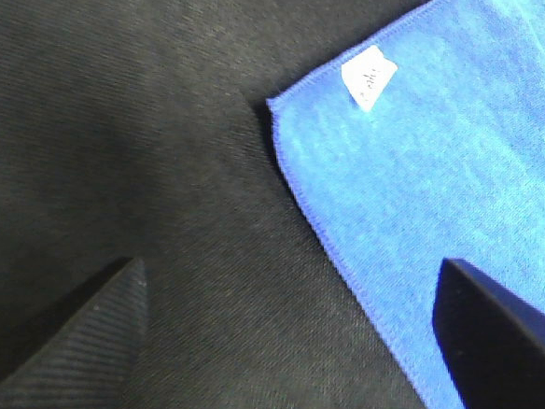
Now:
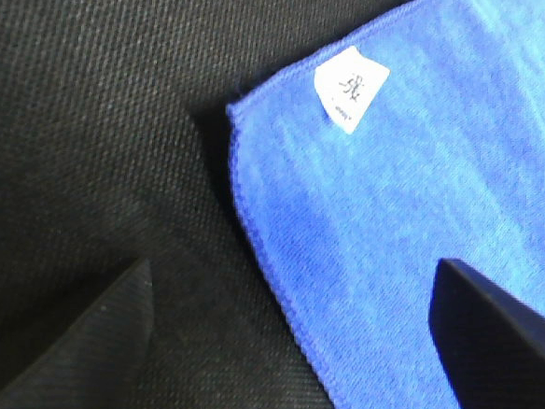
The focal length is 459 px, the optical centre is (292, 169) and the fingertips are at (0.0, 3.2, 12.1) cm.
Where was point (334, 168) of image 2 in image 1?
[360, 138]
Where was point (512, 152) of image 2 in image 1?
[535, 118]
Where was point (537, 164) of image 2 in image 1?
out of view
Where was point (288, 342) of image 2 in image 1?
[325, 259]
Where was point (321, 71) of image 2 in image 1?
[346, 67]
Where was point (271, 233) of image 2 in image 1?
[309, 185]
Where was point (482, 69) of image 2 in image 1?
[499, 49]
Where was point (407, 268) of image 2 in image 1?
[427, 213]
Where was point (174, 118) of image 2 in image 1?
[240, 110]
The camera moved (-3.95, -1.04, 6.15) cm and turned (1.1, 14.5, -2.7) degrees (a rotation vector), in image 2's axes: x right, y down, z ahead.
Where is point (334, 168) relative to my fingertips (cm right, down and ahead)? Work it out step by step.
Match in image 1: (360, 138)
Lens distortion: small
With the camera's turn undone = (360, 138) rotated by (-1.1, -14.5, 2.7) degrees = (244, 148)
Disparity in x = 244 - 334 = -90 px
Pixels from centre = 244 - 292 = -48 px
Depth = (focal length * move right - pixels from centre * move ahead) / disparity = (459 * (-3.95) - (-48) * 6.15) / (-90) = (-1813.05 - (-295.2)) / (-90) = -1517.85 / (-90) = 16.9 cm
Right of the camera = (x - centre x) * depth / focal length = (334 - 292) * 16.9 / 459 = 1.5 cm
Down from the camera = (y - centre y) * depth / focal length = (168 - 169) * 16.9 / 459 = 0.0 cm
Offset = (right, down, depth) - fingertips = (1.5, 0.0, 16.9) - (0.0, 3.2, 12.1) = (1.5, -3.2, 4.8) cm
Between the fingers? no
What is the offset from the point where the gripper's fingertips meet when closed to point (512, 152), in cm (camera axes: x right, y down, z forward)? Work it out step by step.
Match in image 1: (535, 118)
Lens distortion: small
With the camera's turn undone = (535, 118) rotated by (-1.1, -14.5, 2.7) degrees = (403, 139)
Disparity in x = 403 - 512 = -109 px
Pixels from centre = 403 - 292 = 111 px
Depth = (focal length * move right - pixels from centre * move ahead) / disparity = (459 * (-3.95) - 111 * 6.15) / (-109) = (-1813.05 - 682.65) / (-109) = -2495.7 / (-109) = 22.9 cm
Right of the camera = (x - centre x) * depth / focal length = (512 - 292) * 22.9 / 459 = 11.0 cm
Down from the camera = (y - centre y) * depth / focal length = (152 - 169) * 22.9 / 459 = -0.8 cm
Offset = (right, down, depth) - fingertips = (11.0, -0.8, 22.9) - (0.0, 3.2, 12.1) = (11.0, -4.0, 10.8) cm
Between the fingers? no
